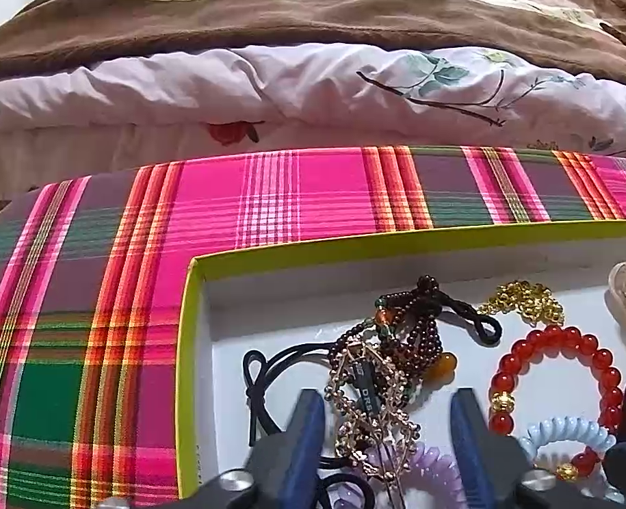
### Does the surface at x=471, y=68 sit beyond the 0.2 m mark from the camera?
yes

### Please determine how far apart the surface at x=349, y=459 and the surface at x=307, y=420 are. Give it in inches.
Straight line: 1.4 in.

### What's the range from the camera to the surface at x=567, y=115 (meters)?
Roughly 0.469 m from the viewpoint.

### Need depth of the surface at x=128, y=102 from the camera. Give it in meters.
About 0.457 m from the camera.

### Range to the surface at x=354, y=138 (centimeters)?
50.0 cm, roughly.

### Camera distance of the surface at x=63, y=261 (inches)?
Estimated at 8.0 in.

